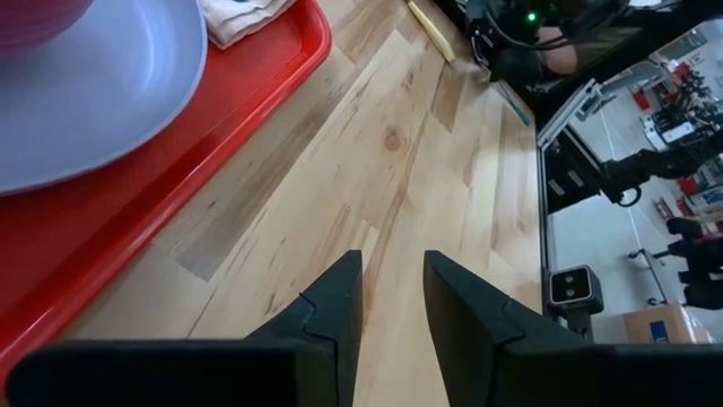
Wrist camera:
The lateral move that lines the hand up with the red tray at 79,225 is 14.7 centimeters to the left.
Comparing the beige napkin at 237,18 with the plate at 98,88, the fingertips are nearer to the plate.
Moving straight along its axis, the tool tip reaches the level of the red tray after 6.3 centimeters.
